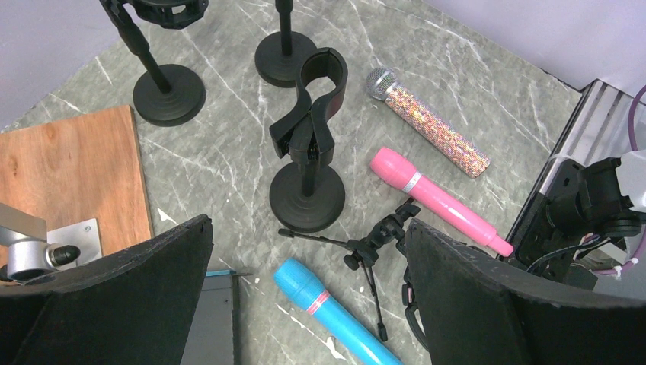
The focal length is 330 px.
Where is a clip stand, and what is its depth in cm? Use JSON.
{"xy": [305, 190], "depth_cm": 44.7}
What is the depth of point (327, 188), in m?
0.476
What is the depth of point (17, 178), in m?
0.455
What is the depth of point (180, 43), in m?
0.564
